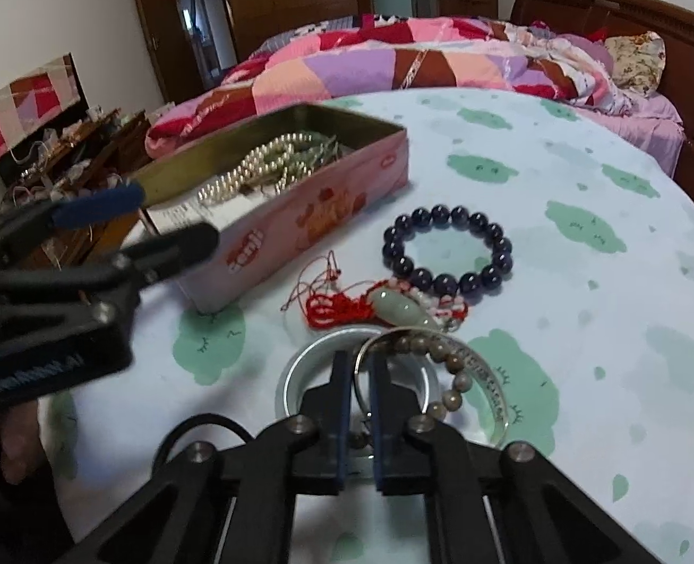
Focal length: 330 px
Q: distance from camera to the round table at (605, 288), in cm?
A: 15.7 centimetres
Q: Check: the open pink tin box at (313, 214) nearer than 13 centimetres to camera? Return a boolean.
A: False
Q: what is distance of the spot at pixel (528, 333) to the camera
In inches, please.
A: 5.9 inches
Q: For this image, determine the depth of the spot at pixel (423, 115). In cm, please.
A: 34.6 centimetres
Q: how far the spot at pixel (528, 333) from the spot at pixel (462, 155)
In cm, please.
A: 19.4 centimetres
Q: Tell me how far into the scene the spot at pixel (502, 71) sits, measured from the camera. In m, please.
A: 0.766 metres
